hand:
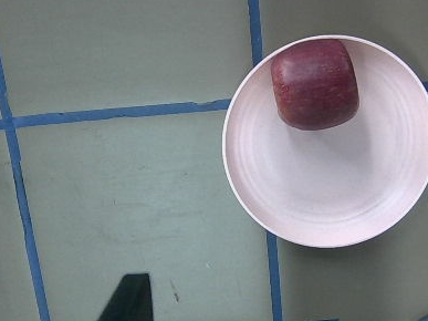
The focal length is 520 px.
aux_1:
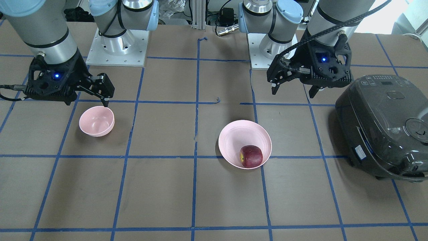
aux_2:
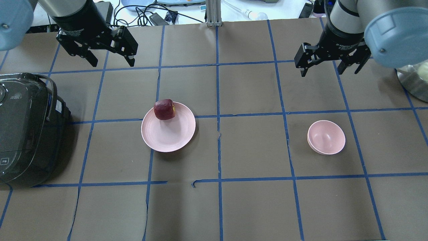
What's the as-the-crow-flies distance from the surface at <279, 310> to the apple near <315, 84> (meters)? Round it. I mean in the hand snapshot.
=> about 0.25 meters
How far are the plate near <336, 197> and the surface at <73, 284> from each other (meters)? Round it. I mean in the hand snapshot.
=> about 0.28 meters
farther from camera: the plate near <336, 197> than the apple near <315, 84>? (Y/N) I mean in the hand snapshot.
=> Y
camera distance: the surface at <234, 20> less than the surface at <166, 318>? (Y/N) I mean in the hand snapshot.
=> Y
